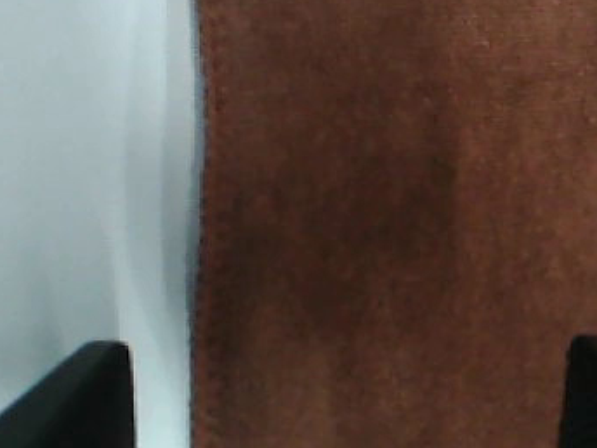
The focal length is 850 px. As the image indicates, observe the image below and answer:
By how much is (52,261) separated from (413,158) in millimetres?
63

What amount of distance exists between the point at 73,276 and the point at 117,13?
0.130 ft

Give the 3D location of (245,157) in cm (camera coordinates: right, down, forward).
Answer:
(-0.8, -1.1, 13.8)

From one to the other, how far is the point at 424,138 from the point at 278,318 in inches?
1.62

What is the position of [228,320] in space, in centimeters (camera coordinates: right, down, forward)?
(-1.1, 1.6, 14.2)

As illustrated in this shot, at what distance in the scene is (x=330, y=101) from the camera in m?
0.143

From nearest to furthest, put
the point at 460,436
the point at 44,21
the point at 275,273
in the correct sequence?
the point at 44,21
the point at 275,273
the point at 460,436

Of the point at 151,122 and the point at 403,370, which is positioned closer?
the point at 151,122

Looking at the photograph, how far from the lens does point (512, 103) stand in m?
0.160

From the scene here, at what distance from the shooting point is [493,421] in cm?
17.2

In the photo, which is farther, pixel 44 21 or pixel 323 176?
pixel 323 176

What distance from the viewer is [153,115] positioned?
0.429 feet

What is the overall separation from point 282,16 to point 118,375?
0.060 meters

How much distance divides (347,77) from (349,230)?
27mm

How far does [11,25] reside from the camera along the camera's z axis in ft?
0.397

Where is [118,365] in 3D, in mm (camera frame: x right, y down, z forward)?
(-23, 18, 113)

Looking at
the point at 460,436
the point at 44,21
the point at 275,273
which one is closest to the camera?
the point at 44,21

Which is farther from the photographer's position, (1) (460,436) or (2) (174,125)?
(1) (460,436)

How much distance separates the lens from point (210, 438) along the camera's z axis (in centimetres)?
14.4

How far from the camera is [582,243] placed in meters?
0.175

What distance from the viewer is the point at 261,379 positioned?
147 mm

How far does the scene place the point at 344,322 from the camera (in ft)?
0.500
